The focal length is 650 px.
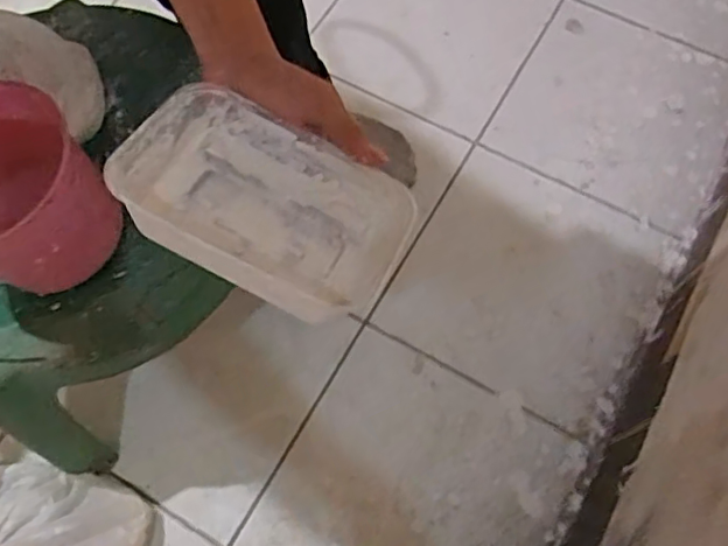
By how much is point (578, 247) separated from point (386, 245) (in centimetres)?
48.0

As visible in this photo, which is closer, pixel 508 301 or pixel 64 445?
pixel 64 445

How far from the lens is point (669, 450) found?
0.530 m

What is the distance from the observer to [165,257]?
572mm

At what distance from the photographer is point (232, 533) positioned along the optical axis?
28.48 inches

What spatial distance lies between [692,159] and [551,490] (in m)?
0.480

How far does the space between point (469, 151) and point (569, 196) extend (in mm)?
149

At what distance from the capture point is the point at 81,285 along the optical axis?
0.557m

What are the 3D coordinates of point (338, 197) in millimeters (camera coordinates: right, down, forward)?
(-17, -51, 446)

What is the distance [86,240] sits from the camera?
0.527 metres

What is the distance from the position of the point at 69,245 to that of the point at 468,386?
18.58 inches

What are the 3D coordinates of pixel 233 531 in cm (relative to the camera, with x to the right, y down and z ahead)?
(-14.5, 28.7, 72.5)

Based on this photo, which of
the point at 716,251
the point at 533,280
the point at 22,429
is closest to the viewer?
the point at 22,429

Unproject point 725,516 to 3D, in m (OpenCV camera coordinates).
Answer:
(0.208, 0.140, 0.376)

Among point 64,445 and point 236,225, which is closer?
point 236,225

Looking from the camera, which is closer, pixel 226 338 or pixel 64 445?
pixel 64 445

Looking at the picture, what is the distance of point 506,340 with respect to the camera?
0.800m

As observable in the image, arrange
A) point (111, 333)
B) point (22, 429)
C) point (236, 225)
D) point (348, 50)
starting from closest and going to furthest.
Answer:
point (236, 225) → point (111, 333) → point (22, 429) → point (348, 50)

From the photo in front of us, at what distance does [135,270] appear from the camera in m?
0.567

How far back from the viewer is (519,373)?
783 millimetres

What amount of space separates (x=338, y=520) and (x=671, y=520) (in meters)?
0.388

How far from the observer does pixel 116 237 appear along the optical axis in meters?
0.568

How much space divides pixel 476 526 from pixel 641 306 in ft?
1.101
